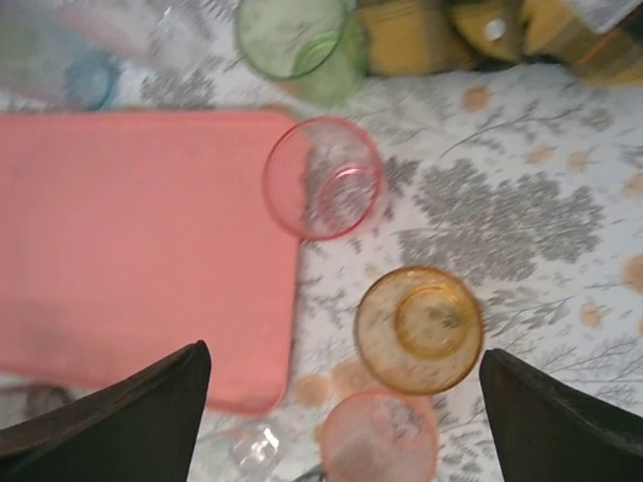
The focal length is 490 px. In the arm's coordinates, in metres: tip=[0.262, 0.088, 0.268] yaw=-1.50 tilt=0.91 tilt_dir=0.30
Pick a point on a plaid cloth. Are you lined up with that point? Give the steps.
Plaid cloth: pixel (416, 36)
Spot straight below the gripper: (436, 322)
Error right in the image ≈ -0.008 m
Error up in the image ≈ 0.208 m
Image right, in the arm's axes = (cos(yaw), sin(yaw)) = (cos(-1.50), sin(-1.50)) = (0.071, -0.997)
Image up, in the arm's axes = (-sin(yaw), cos(yaw)) = (0.997, 0.071)
Move = error right × image right + error up × image up = -0.008 × (0.071, -0.997) + 0.208 × (0.997, 0.071) = (0.207, 0.023) m
New position = tip + move = (0.262, 0.088) + (0.207, 0.023) = (0.469, 0.111) m
Length of the move = √(0.207² + 0.023²) = 0.208 m
Lined up (within 0.02 m)? 0.208 ≥ 0.02, so no
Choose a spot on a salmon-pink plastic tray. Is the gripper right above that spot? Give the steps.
Salmon-pink plastic tray: pixel (123, 239)
Spot straight below the gripper: (436, 322)
Error right in the image ≈ -0.301 m
Error up in the image ≈ 0.076 m
Image right, in the arm's axes = (cos(yaw), sin(yaw)) = (cos(-1.50), sin(-1.50)) = (0.071, -0.997)
Image up, in the arm's axes = (-sin(yaw), cos(yaw)) = (0.997, 0.071)
Move = error right × image right + error up × image up = -0.301 × (0.071, -0.997) + 0.076 × (0.997, 0.071) = (0.054, 0.305) m
New position = tip + move = (0.262, 0.088) + (0.054, 0.305) = (0.316, 0.393) m
Length of the move = √(0.054² + 0.305²) = 0.310 m
Lined up (within 0.02 m)? 0.310 ≥ 0.02, so no
